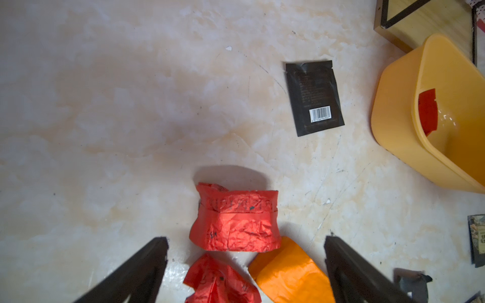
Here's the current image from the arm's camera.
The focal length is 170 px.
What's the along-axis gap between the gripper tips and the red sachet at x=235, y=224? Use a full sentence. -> The approach-axis offset between the TCP and the red sachet at x=235, y=224 is 0.050 meters.
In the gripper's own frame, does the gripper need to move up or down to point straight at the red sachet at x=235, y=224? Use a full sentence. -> In the gripper frame, the vertical direction toward the red sachet at x=235, y=224 is down.
